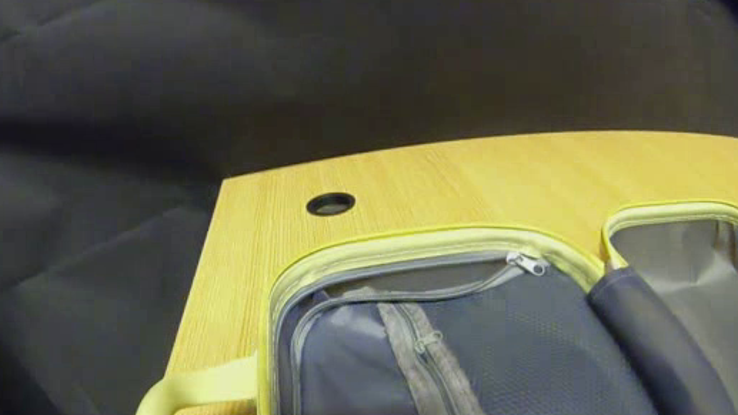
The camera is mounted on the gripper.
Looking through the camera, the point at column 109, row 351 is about 61.9 cm away.
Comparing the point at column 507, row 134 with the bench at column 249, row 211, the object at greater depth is the point at column 507, row 134.
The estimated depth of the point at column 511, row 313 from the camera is 30.4 cm.
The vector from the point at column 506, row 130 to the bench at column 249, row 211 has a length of 42.6 cm.
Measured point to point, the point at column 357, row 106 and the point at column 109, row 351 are 58.9 cm apart.
